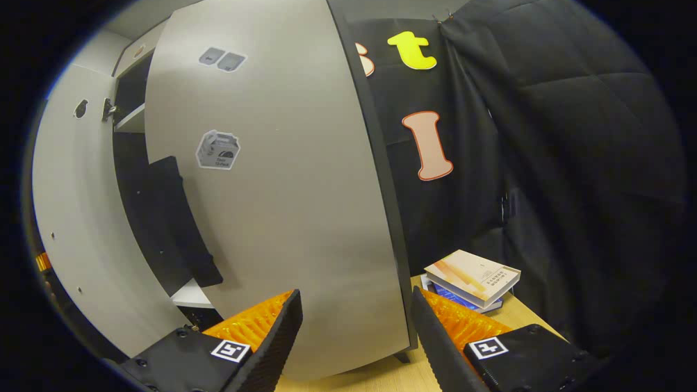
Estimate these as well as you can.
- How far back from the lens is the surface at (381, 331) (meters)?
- 0.296 m
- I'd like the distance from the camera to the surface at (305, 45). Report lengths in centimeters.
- 20.2 cm
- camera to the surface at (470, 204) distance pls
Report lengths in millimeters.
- 855 mm
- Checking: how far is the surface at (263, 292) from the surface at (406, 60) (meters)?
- 0.982 m
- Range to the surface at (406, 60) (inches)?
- 29.1 in
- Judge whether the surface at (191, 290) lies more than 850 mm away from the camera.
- no
